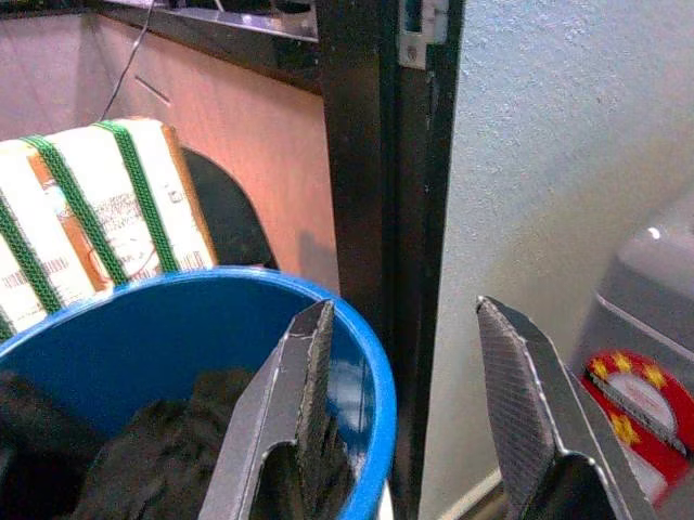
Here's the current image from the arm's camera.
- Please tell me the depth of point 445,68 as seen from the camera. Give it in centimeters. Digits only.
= 27.7
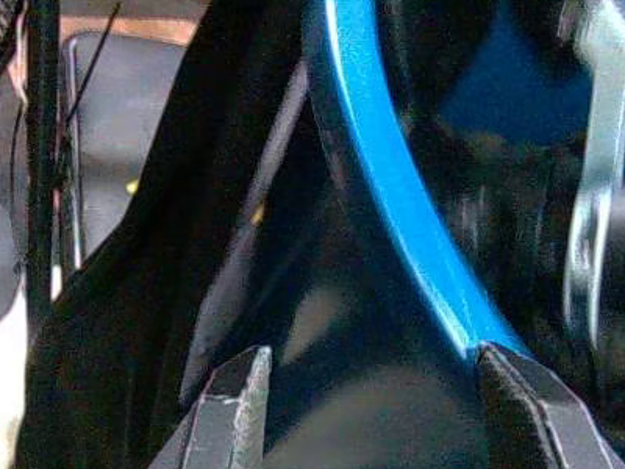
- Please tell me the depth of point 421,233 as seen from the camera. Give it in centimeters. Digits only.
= 13.8
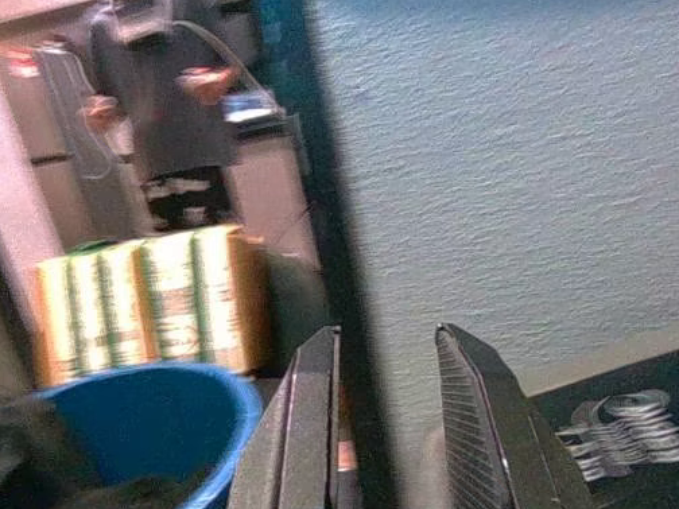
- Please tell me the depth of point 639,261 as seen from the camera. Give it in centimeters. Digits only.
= 30.4
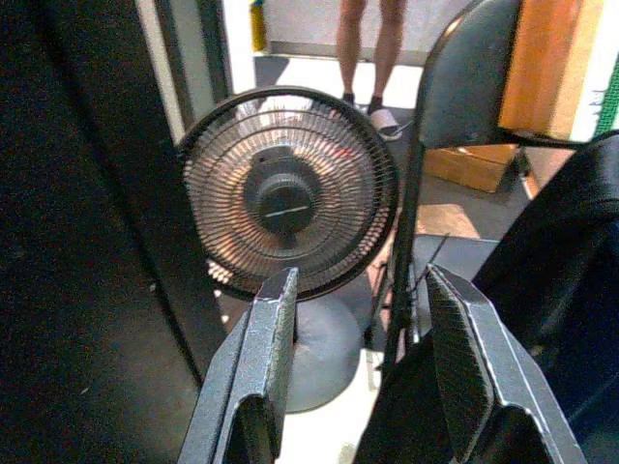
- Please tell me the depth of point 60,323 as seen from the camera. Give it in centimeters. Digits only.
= 23.6
